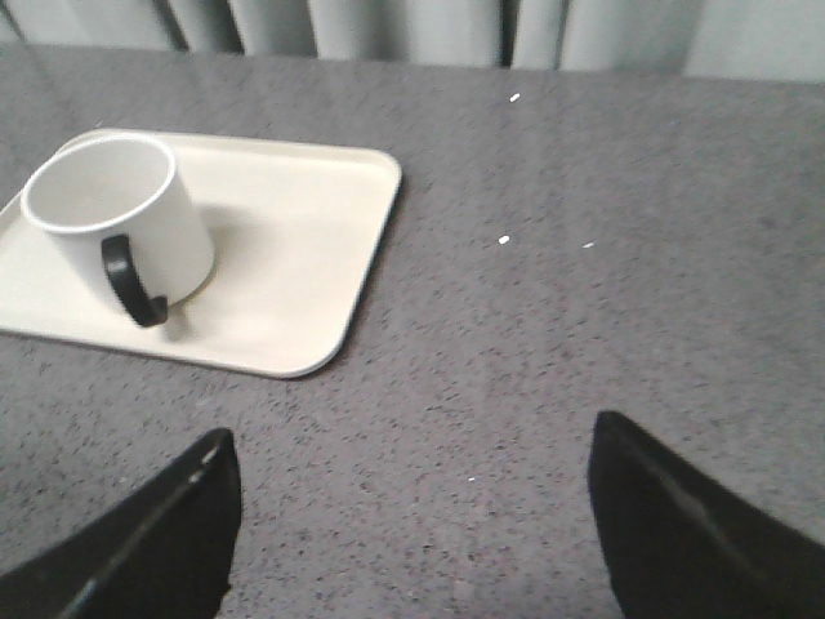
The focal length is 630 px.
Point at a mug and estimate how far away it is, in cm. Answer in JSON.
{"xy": [110, 200], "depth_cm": 44.2}
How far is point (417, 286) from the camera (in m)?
0.430
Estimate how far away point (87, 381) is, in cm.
40.3
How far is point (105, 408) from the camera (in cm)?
38.8
